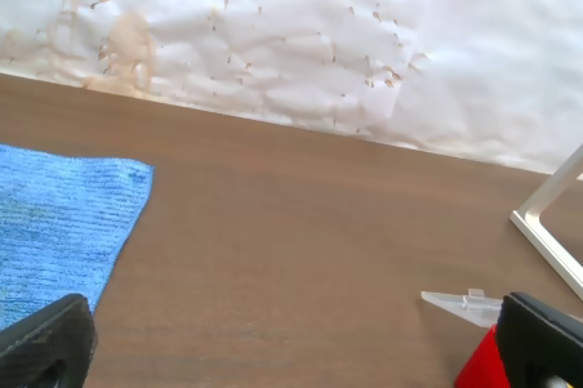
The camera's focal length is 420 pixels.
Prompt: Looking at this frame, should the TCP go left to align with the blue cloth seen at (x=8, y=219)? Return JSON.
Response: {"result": true}

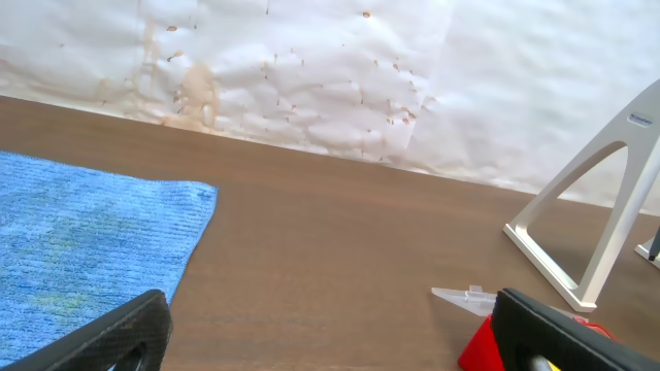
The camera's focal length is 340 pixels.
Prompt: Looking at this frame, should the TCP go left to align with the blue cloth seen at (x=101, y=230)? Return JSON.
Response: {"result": true}

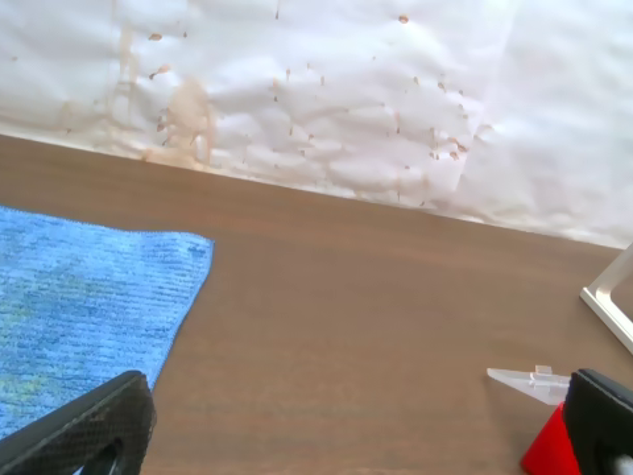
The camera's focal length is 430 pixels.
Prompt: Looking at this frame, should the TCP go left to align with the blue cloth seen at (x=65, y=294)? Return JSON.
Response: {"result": true}

